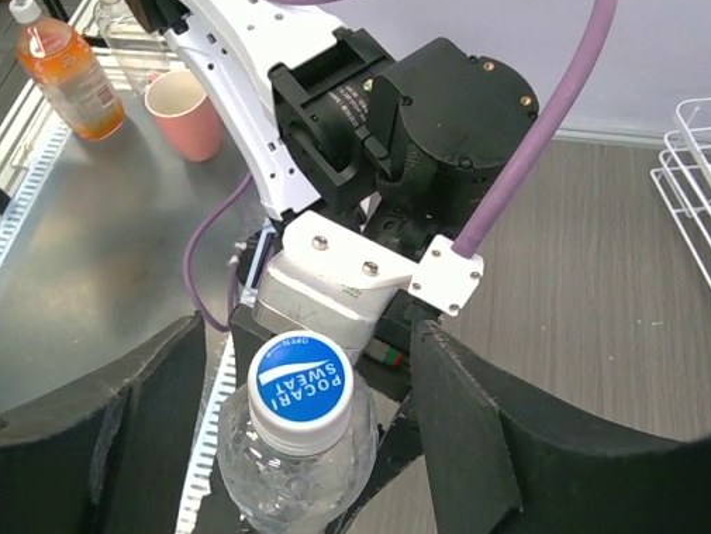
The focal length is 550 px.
width across the cap at column 300, row 375 ... 0.028 meters
3D distance between the cap at column 300, row 375 and the bottle at column 58, row 59 ... 0.691 meters
the cap at column 300, row 375/the bottle at column 58, row 59 farther from lens ... The bottle
